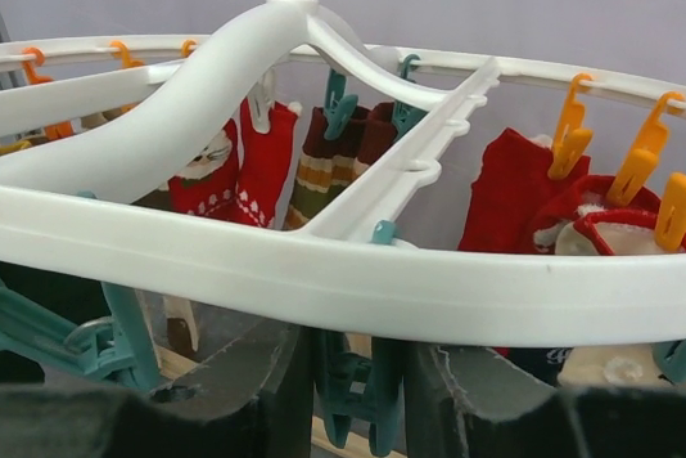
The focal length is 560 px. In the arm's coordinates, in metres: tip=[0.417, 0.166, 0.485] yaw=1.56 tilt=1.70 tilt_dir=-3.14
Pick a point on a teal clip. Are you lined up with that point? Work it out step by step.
Teal clip: at (386, 396)
Spot straight below the gripper: (360, 286)
Error right in the image ≈ 0.005 m
Error up in the image ≈ -0.035 m
Image right, in the arm's axes = (cos(yaw), sin(yaw)) = (cos(1.56), sin(1.56)) = (0.011, 1.000)
Image up, in the arm's axes = (-sin(yaw), cos(yaw)) = (-1.000, 0.011)
Move = error right · image right + error up · image up = 0.005 · (0.011, 1.000) + (-0.035) · (-1.000, 0.011) = (0.035, 0.005) m
Goal = tip + move = (0.417, 0.166) + (0.035, 0.005) = (0.452, 0.171) m
Distance to move = √(0.035² + 0.005²) = 0.035 m
Lined up (within 0.02 m)? 0.035 ≥ 0.02, so no
